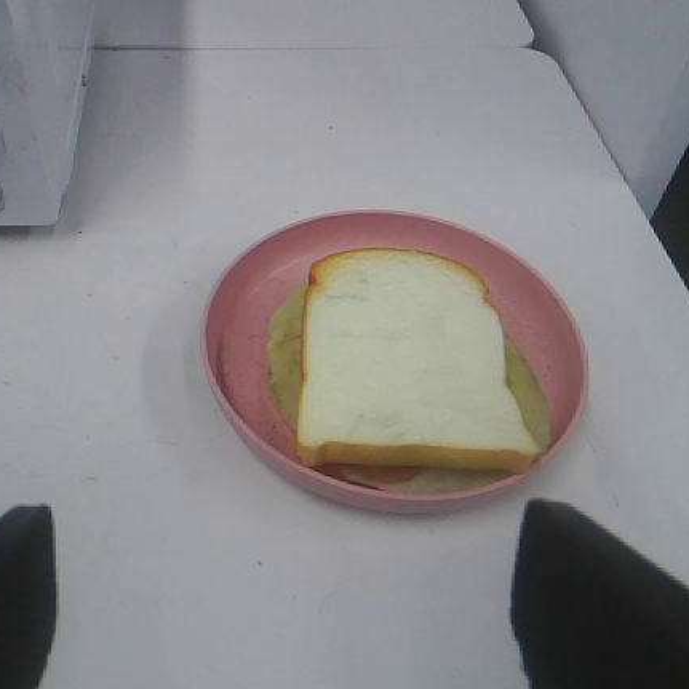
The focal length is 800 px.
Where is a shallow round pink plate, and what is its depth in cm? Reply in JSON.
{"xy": [262, 278], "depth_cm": 48.5}
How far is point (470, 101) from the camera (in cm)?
65.0
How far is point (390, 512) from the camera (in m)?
0.40
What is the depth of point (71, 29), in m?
0.56
